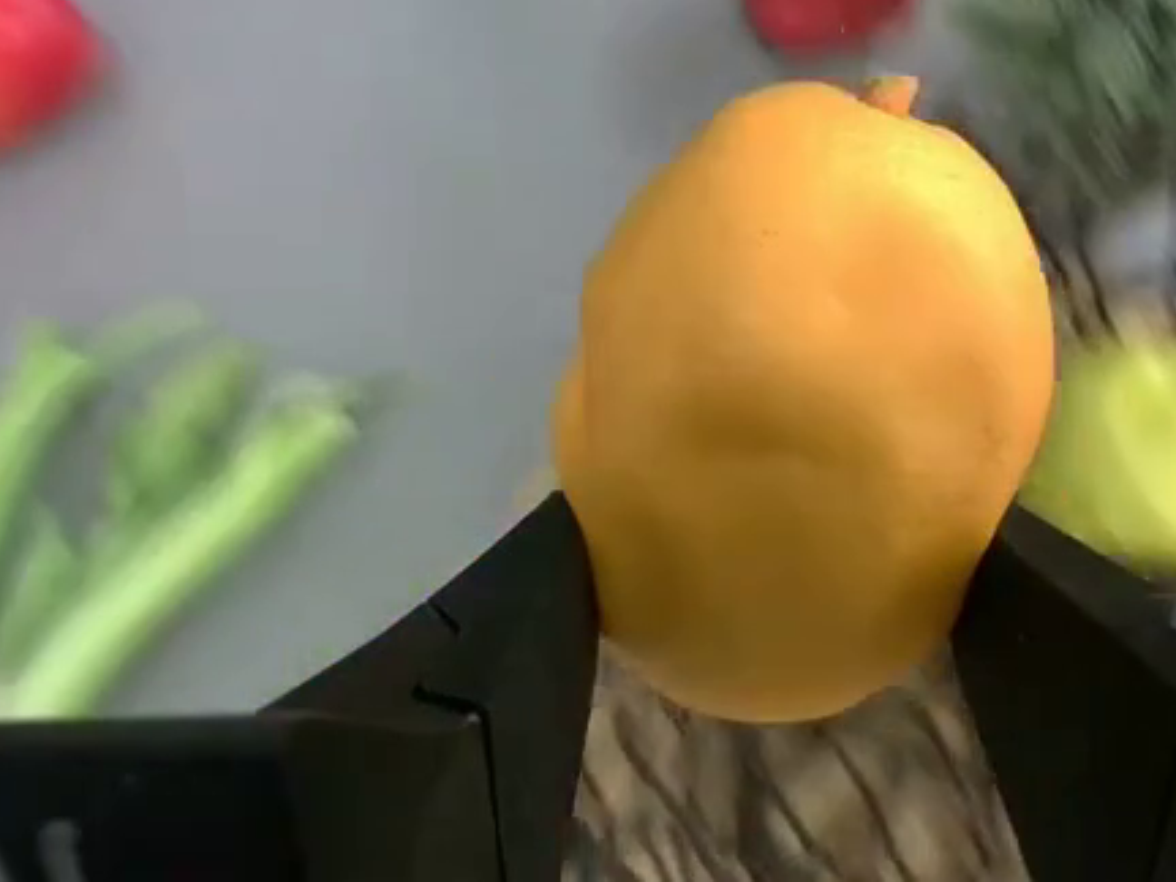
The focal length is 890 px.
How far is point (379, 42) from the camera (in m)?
0.36
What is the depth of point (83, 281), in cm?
30.8
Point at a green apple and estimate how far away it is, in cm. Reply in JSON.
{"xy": [1139, 485], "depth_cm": 24.3}
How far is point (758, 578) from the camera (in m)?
0.09
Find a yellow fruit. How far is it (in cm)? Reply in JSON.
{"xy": [807, 390], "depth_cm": 8.4}
